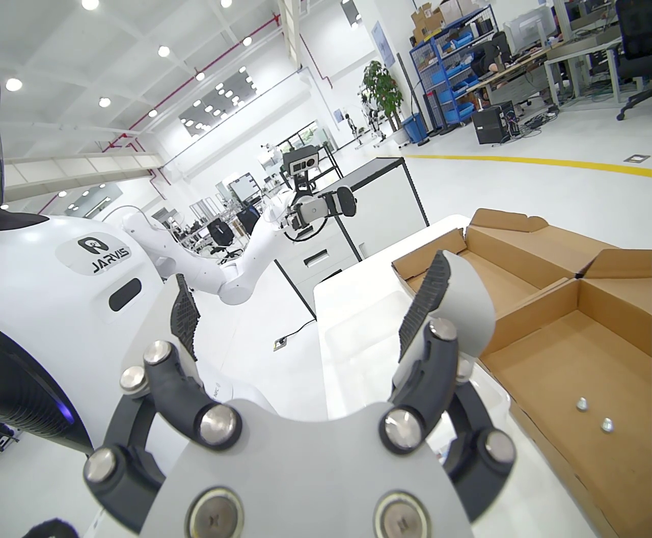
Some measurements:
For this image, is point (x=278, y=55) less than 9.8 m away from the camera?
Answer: yes
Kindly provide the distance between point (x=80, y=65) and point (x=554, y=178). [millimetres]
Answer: 6221 mm
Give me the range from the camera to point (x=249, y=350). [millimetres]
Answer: 2167 mm
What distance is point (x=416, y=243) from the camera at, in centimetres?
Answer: 84.5 cm
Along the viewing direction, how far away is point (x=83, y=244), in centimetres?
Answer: 32.0 cm
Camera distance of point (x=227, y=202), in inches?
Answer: 232.5 in
